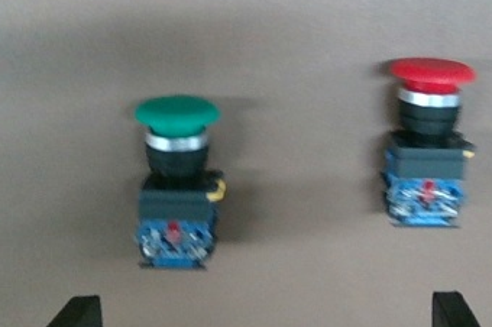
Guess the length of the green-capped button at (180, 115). About 1.4 inches
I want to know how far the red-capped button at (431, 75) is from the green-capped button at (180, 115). About 4.4 inches
